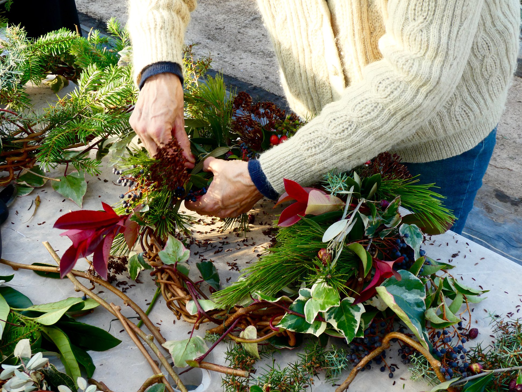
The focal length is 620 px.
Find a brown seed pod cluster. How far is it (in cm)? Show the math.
Position in the image: (169, 167)
Endpoints: (167, 188), (172, 139)
Size in the image = sqrt((172 - 167)^2 + (188 - 139)^2) = 49 px
Real size: about 7.4 cm
Distance from the camera = focal length * real size / size in the image = 620 * 7.4 / 49 = 93.6 cm
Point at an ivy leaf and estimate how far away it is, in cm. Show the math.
Position in the image: (406, 301)
Endpoints: (394, 277), (427, 349)
Size in the image = sqrt((427 - 394)^2 + (349 - 277)^2) = 79 px
Real size: about 10.5 cm
Distance from the camera = focal length * real size / size in the image = 620 * 10.5 / 79 = 82.4 cm
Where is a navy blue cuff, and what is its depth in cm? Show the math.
Position in the image: (160, 70)
Endpoints: (140, 75), (180, 67)
Size in the image = sqrt((180 - 140)^2 + (75 - 67)^2) = 41 px
Real size: about 7.1 cm
Distance from the camera = focal length * real size / size in the image = 620 * 7.1 / 41 = 107.4 cm
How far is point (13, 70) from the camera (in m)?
1.184
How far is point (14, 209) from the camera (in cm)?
108.1
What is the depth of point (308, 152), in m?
0.945
